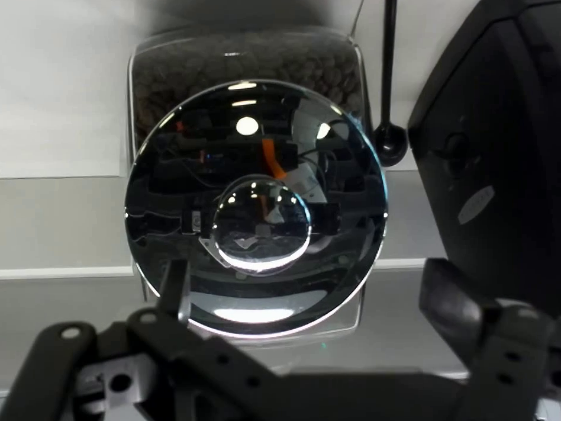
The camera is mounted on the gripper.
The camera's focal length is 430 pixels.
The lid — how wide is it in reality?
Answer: roughly 12.4 centimetres
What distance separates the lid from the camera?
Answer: roughly 19.7 centimetres
